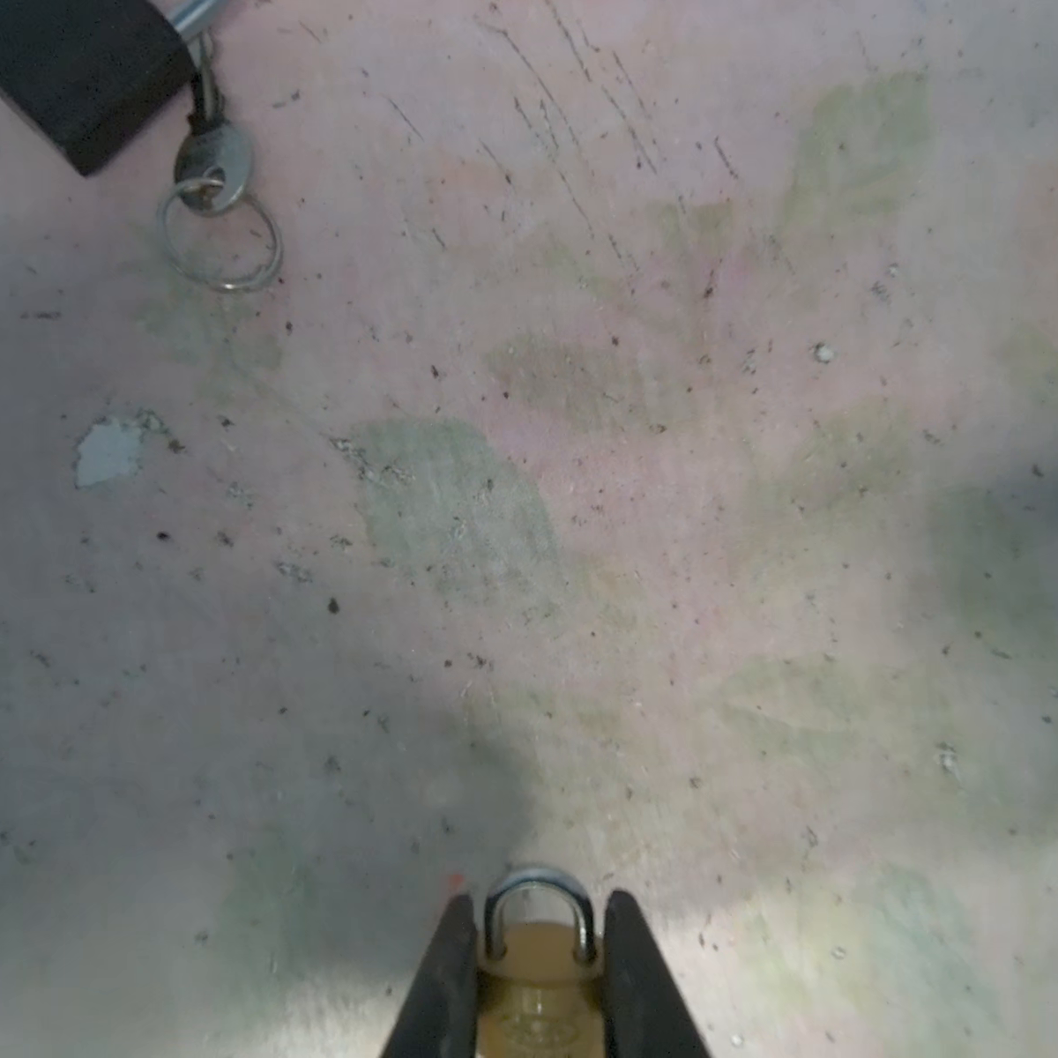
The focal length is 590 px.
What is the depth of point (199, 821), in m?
0.110
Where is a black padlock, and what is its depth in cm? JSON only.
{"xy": [85, 63], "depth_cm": 10.1}
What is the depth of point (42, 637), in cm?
10.7
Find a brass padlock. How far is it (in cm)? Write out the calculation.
Position in the image: (538, 960)
Endpoints: (478, 962), (603, 962)
Size in pixels = 603 - 478 = 125 px
Actual size ≈ 1.6 cm
Distance from the camera = focal length * actual size / size in pixels = 590 * 1.6 / 125 = 7.6 cm
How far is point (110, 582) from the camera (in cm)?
10.9
